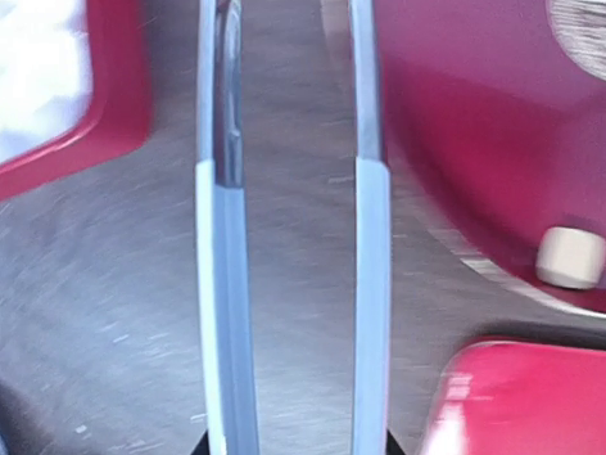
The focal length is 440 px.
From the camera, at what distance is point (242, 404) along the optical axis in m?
0.07

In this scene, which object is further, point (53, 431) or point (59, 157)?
point (53, 431)

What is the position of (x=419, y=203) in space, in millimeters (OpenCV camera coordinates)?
(56, -11, 206)

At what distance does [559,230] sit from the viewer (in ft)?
0.60

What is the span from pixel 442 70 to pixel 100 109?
164 millimetres

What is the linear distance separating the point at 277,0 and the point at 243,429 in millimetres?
213

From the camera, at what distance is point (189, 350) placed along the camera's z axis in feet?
0.78

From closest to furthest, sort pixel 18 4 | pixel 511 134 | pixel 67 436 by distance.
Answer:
pixel 511 134 → pixel 18 4 → pixel 67 436

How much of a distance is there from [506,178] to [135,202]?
19.9cm

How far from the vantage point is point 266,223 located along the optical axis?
0.729ft

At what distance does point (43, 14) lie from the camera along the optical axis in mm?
219

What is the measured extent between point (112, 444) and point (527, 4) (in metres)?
0.37

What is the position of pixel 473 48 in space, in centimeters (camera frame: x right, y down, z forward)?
(8.5, -8.8, 19.2)

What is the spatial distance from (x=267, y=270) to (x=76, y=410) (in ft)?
0.59

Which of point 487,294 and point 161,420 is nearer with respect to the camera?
point 487,294

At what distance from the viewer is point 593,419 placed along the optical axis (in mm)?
193

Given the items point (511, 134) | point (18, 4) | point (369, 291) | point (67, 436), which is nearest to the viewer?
point (369, 291)

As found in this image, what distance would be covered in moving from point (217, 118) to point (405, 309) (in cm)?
17.0

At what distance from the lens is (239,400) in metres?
0.06

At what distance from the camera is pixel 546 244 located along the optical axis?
0.19 m

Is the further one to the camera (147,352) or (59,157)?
(147,352)

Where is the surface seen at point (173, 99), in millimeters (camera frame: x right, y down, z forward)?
(-72, -71, 228)

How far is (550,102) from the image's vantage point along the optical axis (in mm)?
187
